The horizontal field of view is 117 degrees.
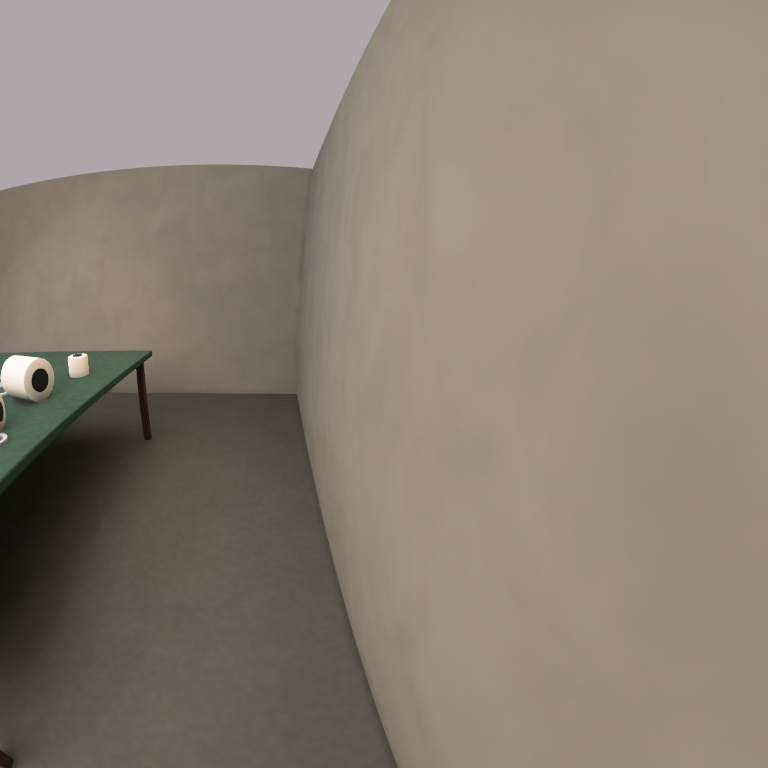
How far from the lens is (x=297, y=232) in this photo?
12.422ft

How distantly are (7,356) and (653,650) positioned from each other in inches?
161.55

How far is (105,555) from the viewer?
1467 mm

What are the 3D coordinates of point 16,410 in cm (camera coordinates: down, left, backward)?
(14.0, 193.7, -129.2)

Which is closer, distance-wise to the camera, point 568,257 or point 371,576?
point 568,257

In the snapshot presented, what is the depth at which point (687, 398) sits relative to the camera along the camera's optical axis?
215 millimetres

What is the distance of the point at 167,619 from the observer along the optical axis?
4.035 ft

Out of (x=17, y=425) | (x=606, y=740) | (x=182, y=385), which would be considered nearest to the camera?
(x=606, y=740)

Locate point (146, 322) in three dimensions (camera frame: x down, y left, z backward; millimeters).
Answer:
(-689, 2662, -3581)

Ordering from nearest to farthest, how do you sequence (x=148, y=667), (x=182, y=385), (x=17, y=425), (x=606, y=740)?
(x=606, y=740), (x=148, y=667), (x=17, y=425), (x=182, y=385)

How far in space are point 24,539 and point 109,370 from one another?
4.199 feet

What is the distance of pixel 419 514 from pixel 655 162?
0.690 metres

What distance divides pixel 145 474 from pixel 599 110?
2950mm

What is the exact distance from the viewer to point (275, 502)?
2.257m

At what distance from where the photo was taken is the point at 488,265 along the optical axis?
1.599 feet

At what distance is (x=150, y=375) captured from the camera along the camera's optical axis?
376.0 cm

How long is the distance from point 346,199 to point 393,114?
67.6 centimetres

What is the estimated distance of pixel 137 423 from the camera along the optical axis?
302.0 centimetres

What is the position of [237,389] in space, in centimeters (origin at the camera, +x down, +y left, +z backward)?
(6.4, 169.7, -411.5)

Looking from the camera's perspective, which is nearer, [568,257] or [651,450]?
[651,450]

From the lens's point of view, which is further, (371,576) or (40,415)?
(40,415)

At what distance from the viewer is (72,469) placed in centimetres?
209.6

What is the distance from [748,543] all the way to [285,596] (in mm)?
1787
